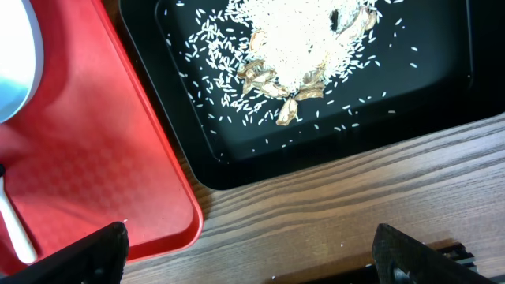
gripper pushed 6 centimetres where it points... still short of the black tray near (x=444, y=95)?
Yes.

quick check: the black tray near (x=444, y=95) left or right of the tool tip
Right.

